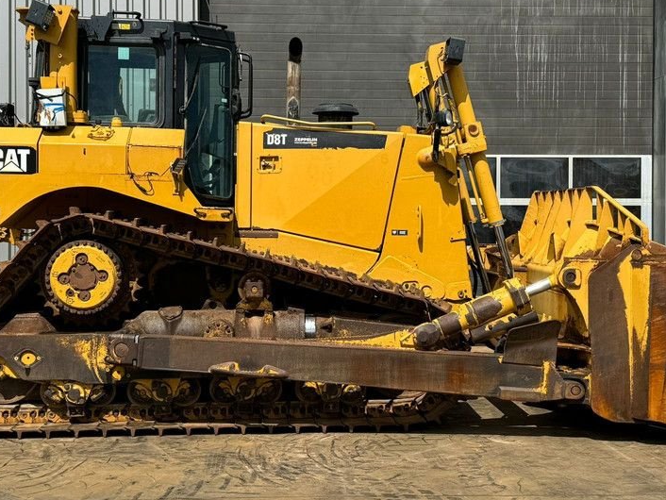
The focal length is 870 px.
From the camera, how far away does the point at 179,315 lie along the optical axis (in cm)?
684

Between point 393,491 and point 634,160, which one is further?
point 634,160

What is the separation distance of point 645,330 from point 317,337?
2.47 m

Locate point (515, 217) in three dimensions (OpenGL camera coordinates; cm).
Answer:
(247, 44, -1183)

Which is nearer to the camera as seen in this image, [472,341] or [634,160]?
[472,341]

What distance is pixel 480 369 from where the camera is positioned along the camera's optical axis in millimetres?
6634

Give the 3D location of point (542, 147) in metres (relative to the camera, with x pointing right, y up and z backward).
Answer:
(2.88, 1.40, -11.94)

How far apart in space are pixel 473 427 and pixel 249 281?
2224 millimetres

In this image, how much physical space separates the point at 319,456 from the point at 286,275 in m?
1.43

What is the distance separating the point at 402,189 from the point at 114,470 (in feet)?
10.5

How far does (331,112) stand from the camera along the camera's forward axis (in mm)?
7738

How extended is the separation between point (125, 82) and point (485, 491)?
428 cm

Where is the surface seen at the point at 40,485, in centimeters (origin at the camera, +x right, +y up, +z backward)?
(-185, -149, -558)

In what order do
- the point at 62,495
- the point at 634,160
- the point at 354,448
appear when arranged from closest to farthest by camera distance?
the point at 62,495, the point at 354,448, the point at 634,160

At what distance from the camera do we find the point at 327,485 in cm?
557

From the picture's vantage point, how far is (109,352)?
6.60 metres

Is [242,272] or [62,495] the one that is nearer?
[62,495]

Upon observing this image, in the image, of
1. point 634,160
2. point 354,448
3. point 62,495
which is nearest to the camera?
point 62,495

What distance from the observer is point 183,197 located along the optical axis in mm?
6820

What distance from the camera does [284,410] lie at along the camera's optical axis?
22.8ft

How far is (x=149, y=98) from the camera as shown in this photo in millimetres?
7148

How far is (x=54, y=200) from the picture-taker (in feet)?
22.3

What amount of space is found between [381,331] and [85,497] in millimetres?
2605
